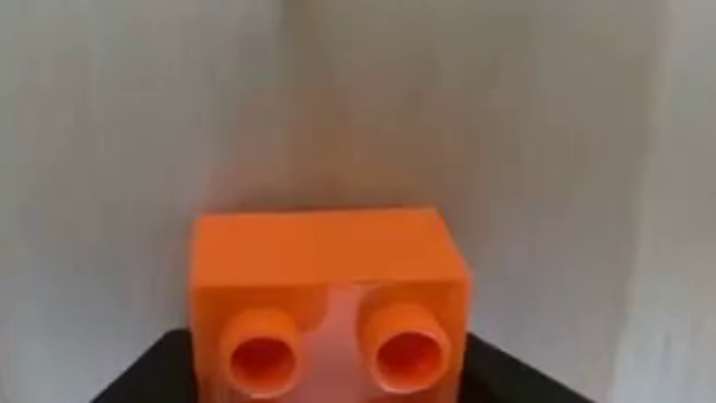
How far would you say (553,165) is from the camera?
10.7 centimetres

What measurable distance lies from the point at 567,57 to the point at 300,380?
0.174ft

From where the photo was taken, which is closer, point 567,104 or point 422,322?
point 422,322

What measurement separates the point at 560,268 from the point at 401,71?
38mm

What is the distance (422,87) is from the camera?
99mm

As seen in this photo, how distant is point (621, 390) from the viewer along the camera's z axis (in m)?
0.122

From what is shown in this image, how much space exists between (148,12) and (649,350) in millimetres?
88

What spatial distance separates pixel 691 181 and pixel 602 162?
0.044ft

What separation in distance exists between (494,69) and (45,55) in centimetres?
5.7

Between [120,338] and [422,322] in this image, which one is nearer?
[422,322]

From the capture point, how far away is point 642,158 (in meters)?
0.109

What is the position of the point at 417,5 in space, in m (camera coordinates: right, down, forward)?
(0.007, -0.024, 0.096)

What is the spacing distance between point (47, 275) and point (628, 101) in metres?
0.081

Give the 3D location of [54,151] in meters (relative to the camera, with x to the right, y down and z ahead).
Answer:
(-0.040, -0.007, 0.094)

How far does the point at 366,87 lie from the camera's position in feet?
0.321

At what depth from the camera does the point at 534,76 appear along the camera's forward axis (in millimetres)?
102

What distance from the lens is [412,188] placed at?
104 mm

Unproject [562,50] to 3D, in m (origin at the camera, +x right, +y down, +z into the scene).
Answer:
(0.025, -0.019, 0.101)

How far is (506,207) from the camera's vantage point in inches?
4.23

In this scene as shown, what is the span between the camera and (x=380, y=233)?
3.76 inches
